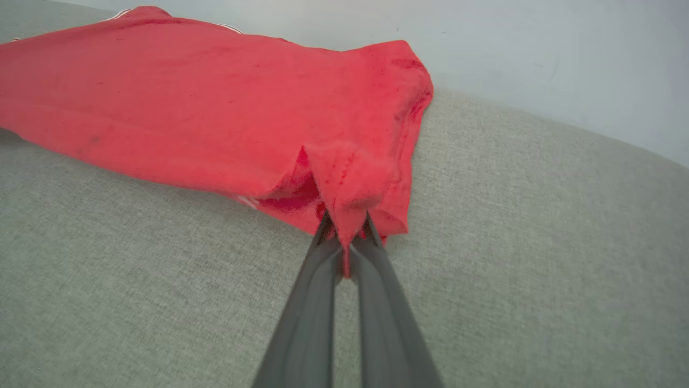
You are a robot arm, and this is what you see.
Please tell me the depth of point 494,132 as seen from the camera. Answer: The depth is 232 mm.
Depth-wise, point 394,96 or point 457,300: which comes first? Answer: Point 457,300 is closer to the camera.
What is the depth separation between point 258,335 and point 134,242, the farther of the two? Answer: Around 22 mm, I think.
Point 56,272 is how far from the camera? Answer: 139 mm.
distance from camera to point 544,338? Answer: Point 544,338 sits about 137 mm away.
how far between point 56,272 and point 544,338 Answer: My estimate is 271 mm.
How far off is point 258,335 from point 134,242? Answer: It comes to 93 mm.
